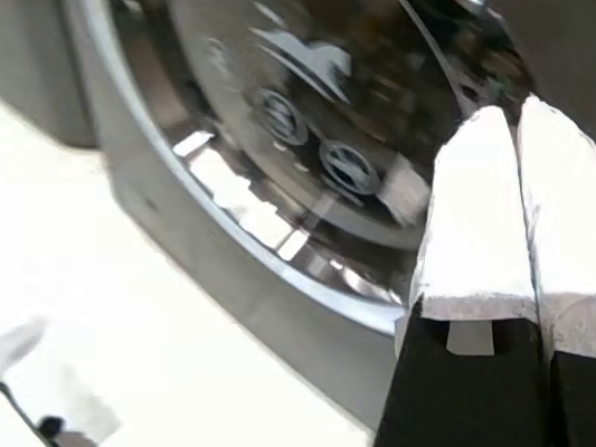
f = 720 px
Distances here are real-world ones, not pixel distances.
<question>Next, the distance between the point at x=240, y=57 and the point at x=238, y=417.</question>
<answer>61.7 cm</answer>
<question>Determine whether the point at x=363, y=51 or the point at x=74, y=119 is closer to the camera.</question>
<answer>The point at x=363, y=51</answer>
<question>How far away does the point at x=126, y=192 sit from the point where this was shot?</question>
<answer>102.0 cm</answer>
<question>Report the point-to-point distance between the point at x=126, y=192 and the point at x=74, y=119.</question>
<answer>18.3 cm</answer>
